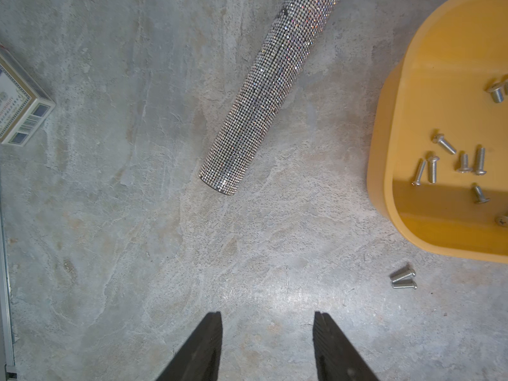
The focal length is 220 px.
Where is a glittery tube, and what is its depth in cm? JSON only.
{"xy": [299, 23], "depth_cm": 16.5}
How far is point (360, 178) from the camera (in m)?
0.21
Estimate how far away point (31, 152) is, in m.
0.23
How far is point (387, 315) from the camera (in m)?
0.23
